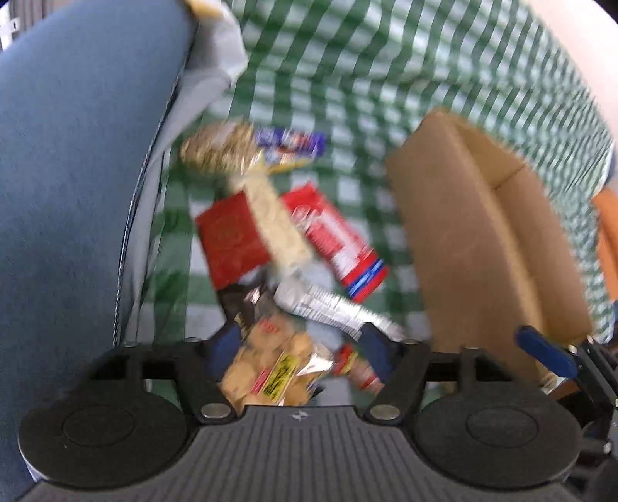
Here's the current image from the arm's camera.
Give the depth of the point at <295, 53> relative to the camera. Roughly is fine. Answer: Depth: 42 centimeters.
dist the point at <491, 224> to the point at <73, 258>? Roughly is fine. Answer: They're about 32 centimeters apart.
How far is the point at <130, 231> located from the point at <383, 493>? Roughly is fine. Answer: approx 26 centimeters
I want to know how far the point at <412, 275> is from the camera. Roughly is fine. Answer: 34 centimeters.
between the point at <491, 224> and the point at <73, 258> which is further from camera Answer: The farther one is the point at <491, 224>.
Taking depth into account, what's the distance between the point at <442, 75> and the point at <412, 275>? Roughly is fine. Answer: About 43 centimeters apart.
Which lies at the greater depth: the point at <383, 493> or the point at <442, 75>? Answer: The point at <442, 75>, by depth.
